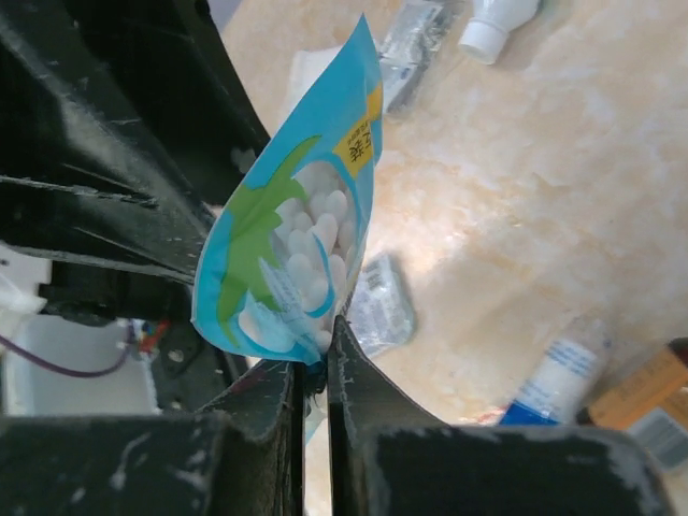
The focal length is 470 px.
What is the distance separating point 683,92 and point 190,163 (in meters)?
0.273

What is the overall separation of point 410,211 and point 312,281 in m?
0.264

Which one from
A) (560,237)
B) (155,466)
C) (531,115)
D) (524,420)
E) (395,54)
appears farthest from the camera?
(395,54)

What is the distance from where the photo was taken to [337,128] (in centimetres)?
11.9

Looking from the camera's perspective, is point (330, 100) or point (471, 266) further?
point (471, 266)

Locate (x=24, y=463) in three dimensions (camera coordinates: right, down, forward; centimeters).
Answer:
(-2.2, 1.4, 3.1)

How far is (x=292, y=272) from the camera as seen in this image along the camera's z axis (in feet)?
0.367

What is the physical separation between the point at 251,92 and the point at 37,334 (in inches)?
25.19

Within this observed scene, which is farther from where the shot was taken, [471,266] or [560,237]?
[471,266]

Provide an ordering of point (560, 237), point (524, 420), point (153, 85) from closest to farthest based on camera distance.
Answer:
point (153, 85), point (524, 420), point (560, 237)

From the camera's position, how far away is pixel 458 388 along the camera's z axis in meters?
0.319

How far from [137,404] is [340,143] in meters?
0.557

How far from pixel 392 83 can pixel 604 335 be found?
0.250 meters

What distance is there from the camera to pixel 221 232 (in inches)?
3.99

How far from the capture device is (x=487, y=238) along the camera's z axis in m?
0.324

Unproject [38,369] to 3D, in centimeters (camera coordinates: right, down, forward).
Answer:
(-53.9, 19.6, 79.7)

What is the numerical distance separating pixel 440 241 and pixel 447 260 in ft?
0.053

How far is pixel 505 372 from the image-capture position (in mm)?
301

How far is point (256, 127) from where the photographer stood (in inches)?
5.99

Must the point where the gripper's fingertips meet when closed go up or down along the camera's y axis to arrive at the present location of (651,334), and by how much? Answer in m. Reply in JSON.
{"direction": "down", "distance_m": 0.020}

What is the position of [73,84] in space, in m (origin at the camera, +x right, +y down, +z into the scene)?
(-0.065, -0.041, 0.109)

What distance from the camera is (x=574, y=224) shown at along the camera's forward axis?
290 millimetres

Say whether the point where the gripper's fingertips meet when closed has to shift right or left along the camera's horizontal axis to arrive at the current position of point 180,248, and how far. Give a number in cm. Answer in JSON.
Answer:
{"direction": "left", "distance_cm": 3.9}

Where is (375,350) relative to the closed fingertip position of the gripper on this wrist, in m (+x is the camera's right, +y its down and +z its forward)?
(0.032, 0.050, 0.207)

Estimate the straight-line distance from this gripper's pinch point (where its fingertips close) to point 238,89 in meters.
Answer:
0.082

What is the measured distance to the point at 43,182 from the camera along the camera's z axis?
0.422 ft

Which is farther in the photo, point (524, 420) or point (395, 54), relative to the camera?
point (395, 54)
